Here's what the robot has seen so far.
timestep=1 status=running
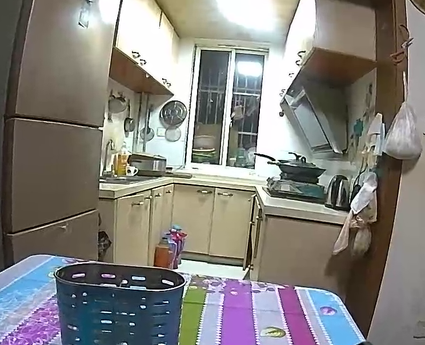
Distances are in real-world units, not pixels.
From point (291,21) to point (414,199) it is 215 centimeters.
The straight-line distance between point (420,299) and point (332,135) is 127 centimeters.
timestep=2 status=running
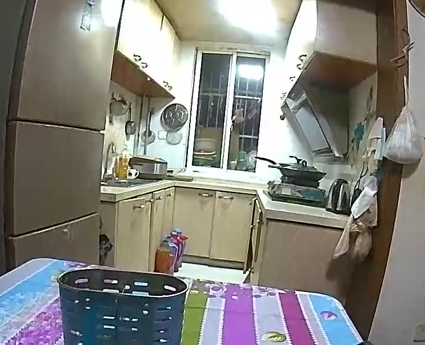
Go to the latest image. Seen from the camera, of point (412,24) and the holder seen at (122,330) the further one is point (412,24).
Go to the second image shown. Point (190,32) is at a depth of 349 centimeters.
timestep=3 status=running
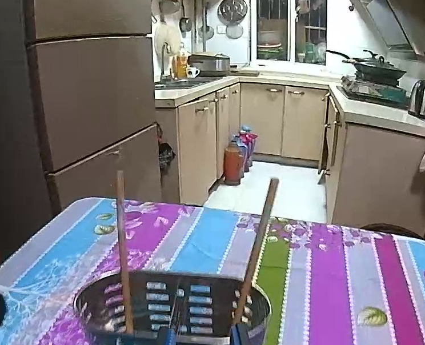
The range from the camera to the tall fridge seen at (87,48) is 92 centimeters.
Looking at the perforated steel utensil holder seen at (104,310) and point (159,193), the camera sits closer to the perforated steel utensil holder seen at (104,310).
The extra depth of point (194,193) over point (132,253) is 159 centimeters.
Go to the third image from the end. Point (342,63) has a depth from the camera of 192 centimeters.
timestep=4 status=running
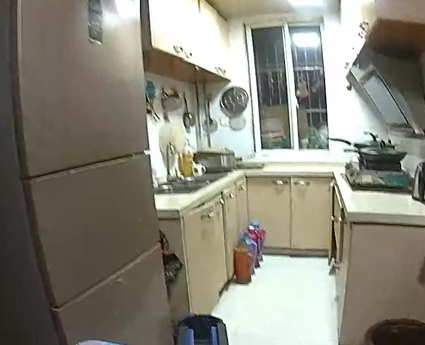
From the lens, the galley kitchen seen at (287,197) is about 304 centimeters away.
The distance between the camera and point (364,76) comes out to 234 centimeters.
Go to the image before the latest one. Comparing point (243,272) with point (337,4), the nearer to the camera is point (243,272).
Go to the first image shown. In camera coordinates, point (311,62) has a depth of 203 centimeters.
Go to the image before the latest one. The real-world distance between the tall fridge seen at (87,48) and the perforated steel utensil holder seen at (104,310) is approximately 84 centimeters.
